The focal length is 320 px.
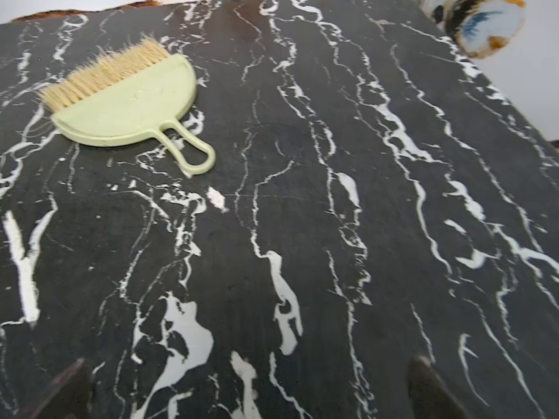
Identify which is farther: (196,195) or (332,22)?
(332,22)

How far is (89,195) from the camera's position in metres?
0.204

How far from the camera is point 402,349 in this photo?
0.161 metres

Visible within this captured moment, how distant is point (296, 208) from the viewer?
0.203 meters

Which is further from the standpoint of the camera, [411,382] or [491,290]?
[491,290]

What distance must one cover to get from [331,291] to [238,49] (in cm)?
23.4

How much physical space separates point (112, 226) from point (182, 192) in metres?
0.047

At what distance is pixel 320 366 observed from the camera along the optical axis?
0.155 meters

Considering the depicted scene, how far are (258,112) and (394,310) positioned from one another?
16.3 centimetres

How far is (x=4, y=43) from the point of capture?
304mm

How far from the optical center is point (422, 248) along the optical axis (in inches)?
7.51

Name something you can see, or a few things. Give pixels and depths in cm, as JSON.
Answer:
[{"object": "pale green dustpan", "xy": [125, 103], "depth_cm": 24.1}]

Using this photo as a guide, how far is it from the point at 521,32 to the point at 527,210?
0.645ft

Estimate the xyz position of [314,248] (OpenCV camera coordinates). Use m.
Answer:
(0.019, 0.021, 0.188)

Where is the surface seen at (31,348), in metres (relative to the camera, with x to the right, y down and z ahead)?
(-0.125, 0.065, 0.153)

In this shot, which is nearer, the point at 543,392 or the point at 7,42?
the point at 543,392

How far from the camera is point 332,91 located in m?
0.267

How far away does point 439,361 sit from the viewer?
0.522ft
